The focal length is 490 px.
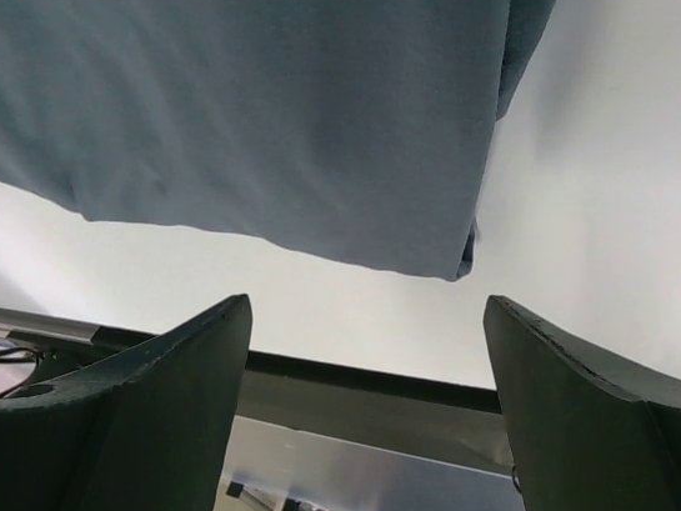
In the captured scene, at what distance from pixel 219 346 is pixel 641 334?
229 mm

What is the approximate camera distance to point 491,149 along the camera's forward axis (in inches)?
7.60

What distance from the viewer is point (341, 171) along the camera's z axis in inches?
7.59

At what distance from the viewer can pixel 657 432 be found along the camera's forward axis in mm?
58

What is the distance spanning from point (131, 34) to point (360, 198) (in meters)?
0.104

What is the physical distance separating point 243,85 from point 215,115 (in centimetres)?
2.2

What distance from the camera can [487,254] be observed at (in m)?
0.242

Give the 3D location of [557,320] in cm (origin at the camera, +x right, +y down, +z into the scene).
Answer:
(11.9, 3.5, 26.5)

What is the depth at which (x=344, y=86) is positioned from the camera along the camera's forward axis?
0.165 metres

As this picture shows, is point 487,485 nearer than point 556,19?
No

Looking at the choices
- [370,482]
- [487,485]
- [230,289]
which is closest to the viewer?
[230,289]

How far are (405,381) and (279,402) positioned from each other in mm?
172

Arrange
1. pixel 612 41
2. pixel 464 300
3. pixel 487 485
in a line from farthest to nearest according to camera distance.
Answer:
1. pixel 487 485
2. pixel 464 300
3. pixel 612 41

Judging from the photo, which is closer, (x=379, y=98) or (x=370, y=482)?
(x=379, y=98)

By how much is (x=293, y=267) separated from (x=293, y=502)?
785mm

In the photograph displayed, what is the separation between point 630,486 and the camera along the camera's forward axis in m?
0.064

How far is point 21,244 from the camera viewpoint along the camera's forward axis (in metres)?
0.410

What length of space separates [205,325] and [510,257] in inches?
6.61

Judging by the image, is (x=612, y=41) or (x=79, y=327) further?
(x=79, y=327)

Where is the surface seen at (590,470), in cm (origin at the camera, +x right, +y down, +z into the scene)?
(3.9, 3.3, 7.5)

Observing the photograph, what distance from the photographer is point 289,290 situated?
1.095 ft

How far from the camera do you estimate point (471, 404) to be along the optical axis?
1.226 feet

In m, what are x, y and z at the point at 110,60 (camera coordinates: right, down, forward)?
(-0.090, -0.076, 0.190)
